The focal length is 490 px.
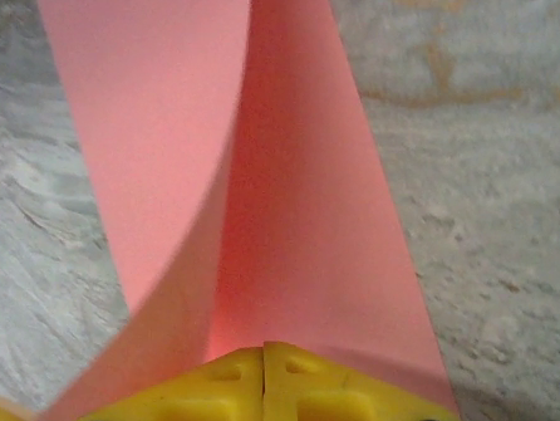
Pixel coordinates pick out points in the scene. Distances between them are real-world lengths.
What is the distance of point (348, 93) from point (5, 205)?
19.9 cm

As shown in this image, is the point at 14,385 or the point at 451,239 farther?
the point at 14,385

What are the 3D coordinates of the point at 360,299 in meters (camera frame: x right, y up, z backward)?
(0.016, -0.018, -0.099)

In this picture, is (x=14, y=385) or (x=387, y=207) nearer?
(x=387, y=207)

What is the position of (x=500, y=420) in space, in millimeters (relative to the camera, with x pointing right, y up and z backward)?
(39, -37, -89)

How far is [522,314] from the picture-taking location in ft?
0.266

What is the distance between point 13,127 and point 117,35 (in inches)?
3.71

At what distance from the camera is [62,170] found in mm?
175

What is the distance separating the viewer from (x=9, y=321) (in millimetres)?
274

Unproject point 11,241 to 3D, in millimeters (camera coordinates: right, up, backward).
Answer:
(-131, -15, -234)

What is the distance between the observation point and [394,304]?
0.314 ft

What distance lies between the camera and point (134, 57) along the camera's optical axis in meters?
0.127

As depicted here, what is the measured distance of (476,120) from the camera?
7.6cm

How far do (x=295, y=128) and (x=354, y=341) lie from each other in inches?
1.79

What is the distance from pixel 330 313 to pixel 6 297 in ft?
0.751

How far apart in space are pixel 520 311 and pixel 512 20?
0.147 feet

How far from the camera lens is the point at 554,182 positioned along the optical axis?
0.072 meters

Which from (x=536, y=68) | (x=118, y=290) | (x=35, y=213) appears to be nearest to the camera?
(x=536, y=68)

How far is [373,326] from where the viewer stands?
0.100 m

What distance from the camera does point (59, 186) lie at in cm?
18.1

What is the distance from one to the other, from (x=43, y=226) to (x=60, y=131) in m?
0.054

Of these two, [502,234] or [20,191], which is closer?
[502,234]

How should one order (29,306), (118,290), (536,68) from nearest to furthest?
(536,68) → (118,290) → (29,306)
